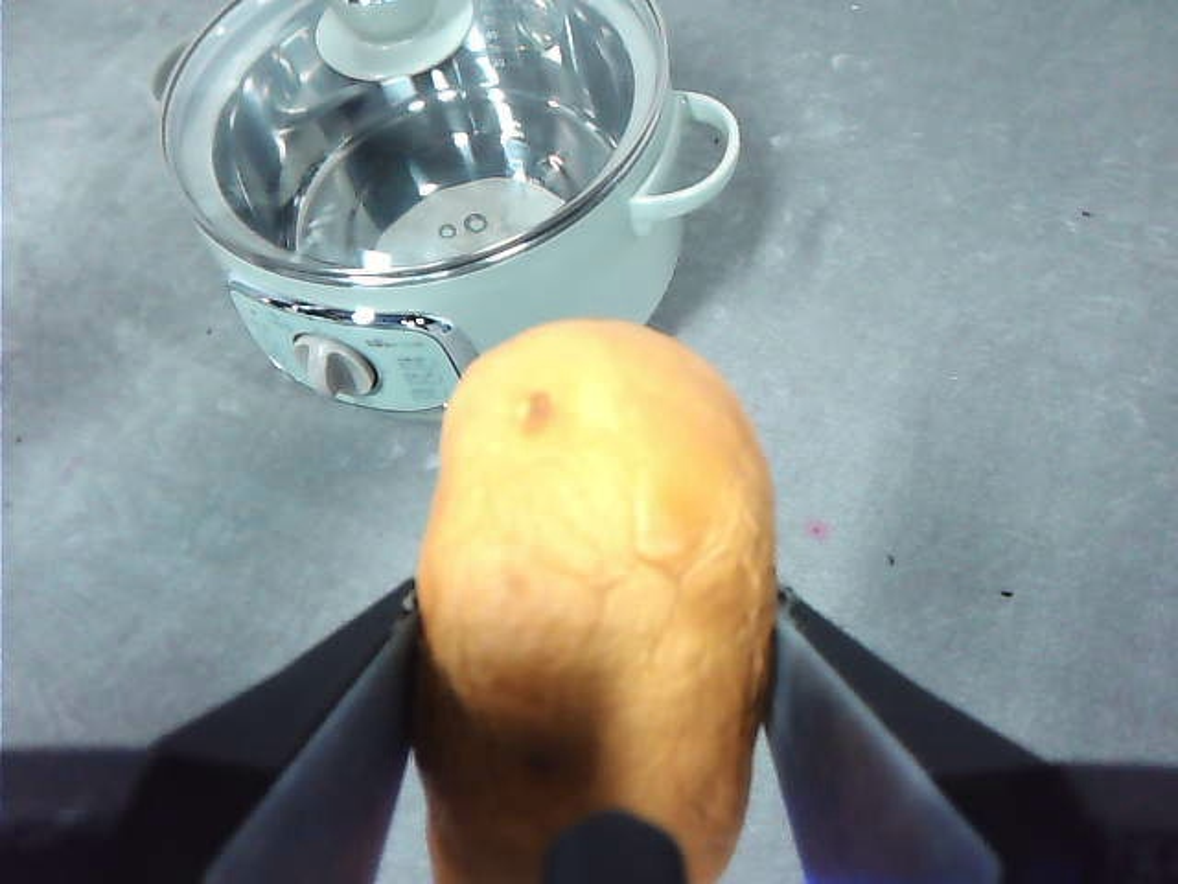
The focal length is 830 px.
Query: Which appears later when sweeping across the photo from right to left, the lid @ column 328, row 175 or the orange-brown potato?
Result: the lid
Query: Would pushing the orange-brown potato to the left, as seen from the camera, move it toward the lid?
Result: yes
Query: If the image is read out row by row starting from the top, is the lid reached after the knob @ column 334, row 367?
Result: no
